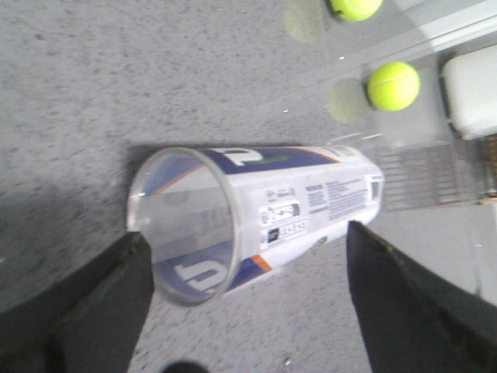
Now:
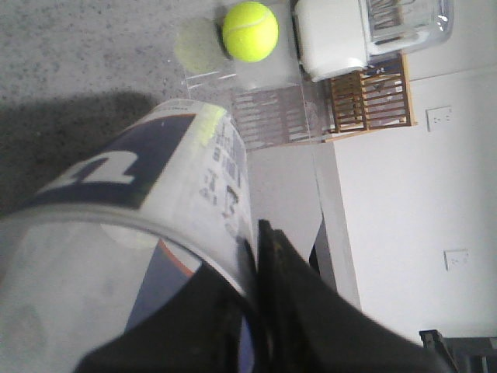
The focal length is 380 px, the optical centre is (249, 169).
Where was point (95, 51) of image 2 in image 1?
[276, 95]
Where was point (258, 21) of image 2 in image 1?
[400, 76]
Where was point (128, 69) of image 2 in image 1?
[295, 109]
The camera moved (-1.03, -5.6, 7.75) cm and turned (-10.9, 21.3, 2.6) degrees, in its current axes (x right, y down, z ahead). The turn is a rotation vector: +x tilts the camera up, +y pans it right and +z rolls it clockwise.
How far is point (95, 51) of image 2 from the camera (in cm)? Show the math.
In image 1: (276, 95)
Lens distortion: small
Corrected for the turn = (276, 95) rotated by (10.9, -21.3, -2.6) degrees = (122, 12)
Shift in y = 12 - 51 = -39 px
Pixels from centre = 12 - 169 = -157 px
Depth = (focal length * move down - pixels from centre * move ahead) / shift = (380 * (-5.6) - (-157) * 7.75) / (-39) = (-2128 - (-1216.75)) / (-39) = -911.25 / (-39) = 23.4 cm
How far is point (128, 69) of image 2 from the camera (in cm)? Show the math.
In image 1: (295, 109)
Lens distortion: small
Corrected for the turn = (295, 109) rotated by (10.9, -21.3, -2.6) degrees = (145, 29)
Shift in y = 29 - 69 = -40 px
Pixels from centre = 29 - 169 = -140 px
Depth = (focal length * move down - pixels from centre * move ahead) / shift = (380 * (-5.6) - (-140) * 7.75) / (-40) = (-2128 - (-1085)) / (-40) = -1043 / (-40) = 26.1 cm
